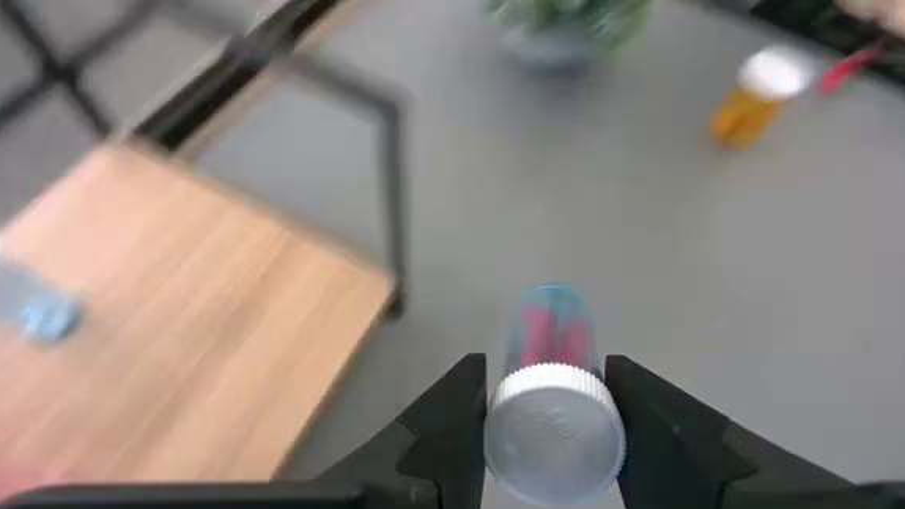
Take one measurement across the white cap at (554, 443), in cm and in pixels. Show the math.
True size ≈ 2.5 cm
Edge pixels: (554, 364), (554, 505)
Apparent size = 505 - 364 = 141 px
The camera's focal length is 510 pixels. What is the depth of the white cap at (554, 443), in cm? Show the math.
Depth = focal length * true size / apparent size = 510 * 2.5 / 141 = 9.0 cm
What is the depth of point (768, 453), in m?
0.07
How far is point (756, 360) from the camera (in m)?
0.35
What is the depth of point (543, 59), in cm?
41.5
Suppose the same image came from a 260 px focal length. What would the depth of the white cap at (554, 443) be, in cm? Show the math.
Depth = focal length * true size / apparent size = 260 * 2.5 / 141 = 4.6 cm
